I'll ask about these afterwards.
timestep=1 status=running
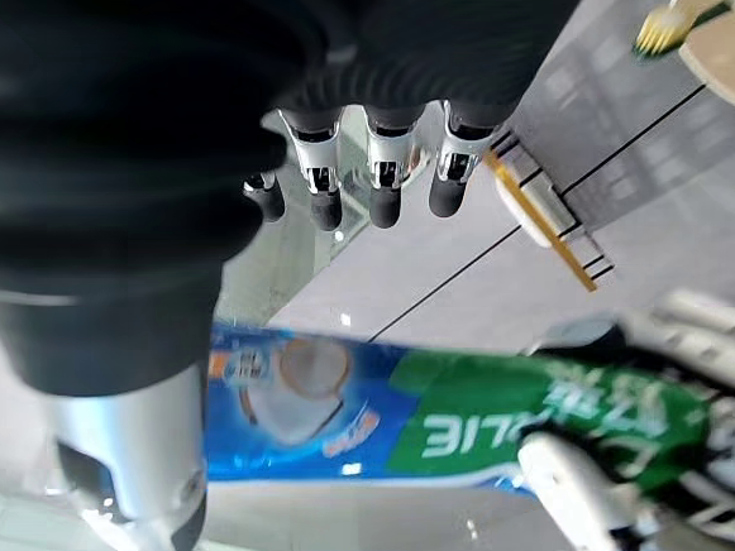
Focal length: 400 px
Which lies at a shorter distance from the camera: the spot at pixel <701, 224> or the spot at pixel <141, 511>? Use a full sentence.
Out of the spot at pixel <701, 224> and the spot at pixel <141, 511>, closest to the camera is the spot at pixel <141, 511>.

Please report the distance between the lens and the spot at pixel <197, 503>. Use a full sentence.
The camera depth at the spot at pixel <197, 503> is 90 mm.

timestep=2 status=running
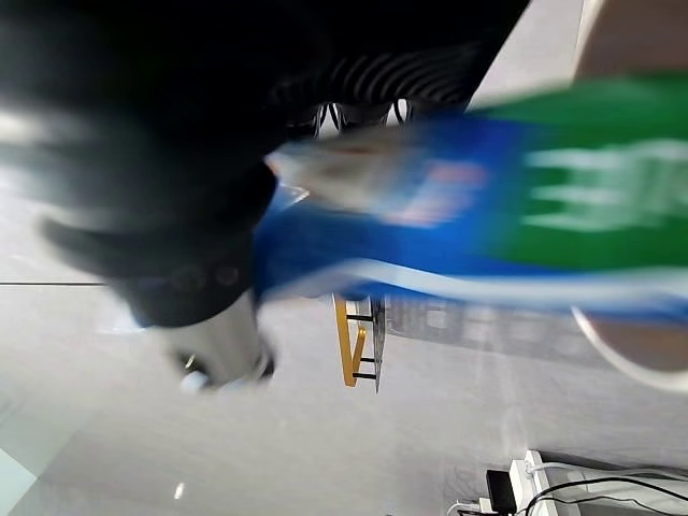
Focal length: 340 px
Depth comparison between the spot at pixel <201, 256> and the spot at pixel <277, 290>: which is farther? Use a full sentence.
Out of the spot at pixel <201, 256> and the spot at pixel <277, 290>, the one further from the camera is the spot at pixel <277, 290>.

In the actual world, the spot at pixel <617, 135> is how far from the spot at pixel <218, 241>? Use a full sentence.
The 3D distance between the spot at pixel <617, 135> and the spot at pixel <218, 241> comes to 87 mm.

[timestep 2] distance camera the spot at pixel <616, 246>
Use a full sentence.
The camera depth at the spot at pixel <616, 246> is 75 mm.

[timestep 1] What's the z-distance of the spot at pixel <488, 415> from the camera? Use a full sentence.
The estimated depth of the spot at pixel <488, 415> from the camera is 160 mm.

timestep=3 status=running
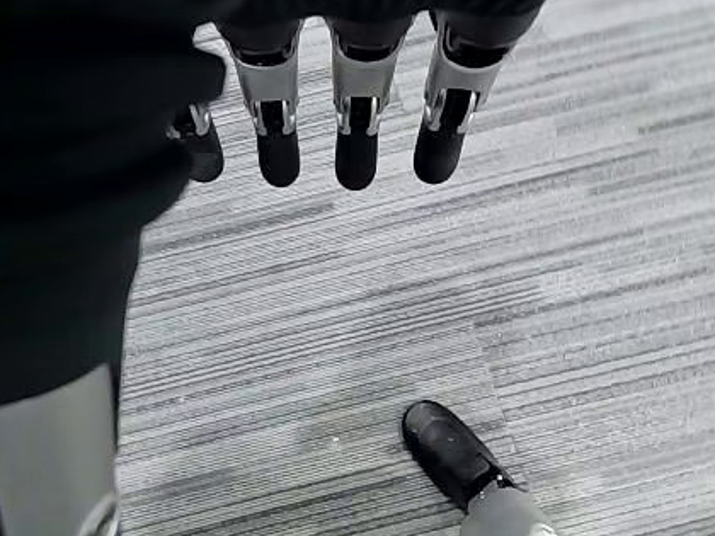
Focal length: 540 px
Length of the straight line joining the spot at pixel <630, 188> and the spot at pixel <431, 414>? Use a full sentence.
The 3D distance between the spot at pixel <630, 188> and the spot at pixel <431, 414> comes to 380 mm.

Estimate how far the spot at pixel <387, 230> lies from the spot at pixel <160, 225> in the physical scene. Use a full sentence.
From the spot at pixel <160, 225> to the spot at pixel <387, 230> it is 296 mm.

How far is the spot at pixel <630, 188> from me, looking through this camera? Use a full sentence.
The estimated depth of the spot at pixel <630, 188> from the camera is 700 mm.

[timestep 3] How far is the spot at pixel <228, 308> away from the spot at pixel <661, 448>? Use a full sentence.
The distance separating the spot at pixel <228, 308> and the spot at pixel <661, 448> is roughly 498 mm.

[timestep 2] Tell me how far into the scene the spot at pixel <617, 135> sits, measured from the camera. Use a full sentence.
From the lens, the spot at pixel <617, 135> is about 74 mm away.

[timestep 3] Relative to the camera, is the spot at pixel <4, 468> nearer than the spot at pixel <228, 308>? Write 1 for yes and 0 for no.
1

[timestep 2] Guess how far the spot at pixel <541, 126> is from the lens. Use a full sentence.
The depth of the spot at pixel <541, 126> is 79 mm.

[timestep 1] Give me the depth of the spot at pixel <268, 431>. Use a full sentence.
The spot at pixel <268, 431> lies at roughly 138 mm from the camera.

